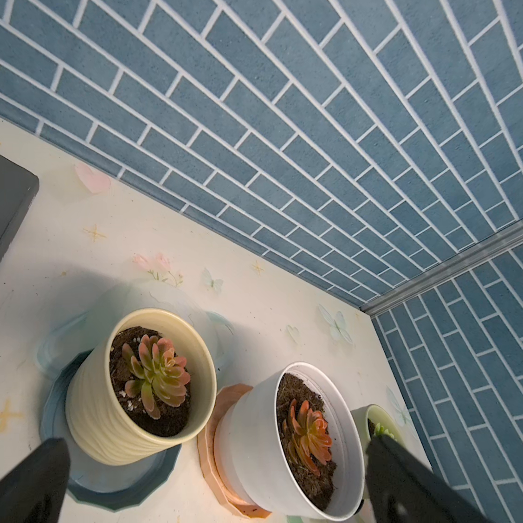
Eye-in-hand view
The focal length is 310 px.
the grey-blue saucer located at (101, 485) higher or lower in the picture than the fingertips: Lower
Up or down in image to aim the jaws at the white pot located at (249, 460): Down
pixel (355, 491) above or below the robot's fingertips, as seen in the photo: Below
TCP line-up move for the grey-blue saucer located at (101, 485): Left: 10.1 centimetres, down: 19.6 centimetres
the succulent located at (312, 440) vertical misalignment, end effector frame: Down: 19.3 centimetres
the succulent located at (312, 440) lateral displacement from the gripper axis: Right: 9.0 centimetres
